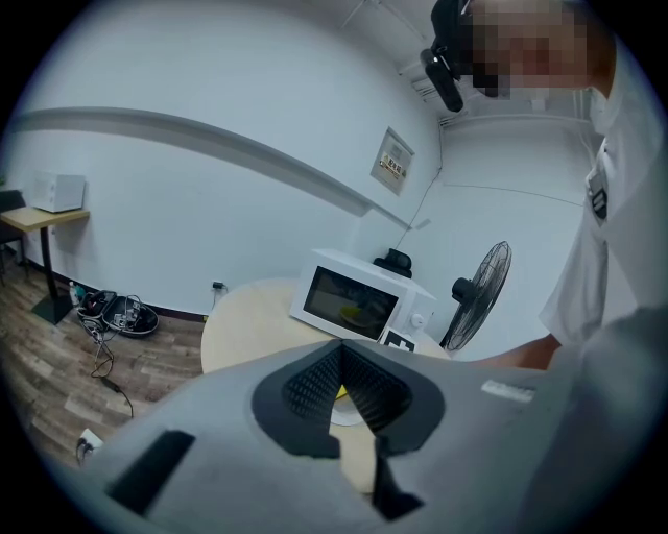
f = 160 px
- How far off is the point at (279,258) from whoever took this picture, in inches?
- Approximately 50.0 in
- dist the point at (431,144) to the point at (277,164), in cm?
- Approximately 180.8 cm
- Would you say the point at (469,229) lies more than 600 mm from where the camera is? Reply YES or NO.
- YES
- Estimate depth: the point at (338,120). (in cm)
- Approximately 95.9 cm
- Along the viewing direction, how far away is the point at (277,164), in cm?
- Approximately 101.6 cm
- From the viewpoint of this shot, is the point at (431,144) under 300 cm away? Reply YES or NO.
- YES
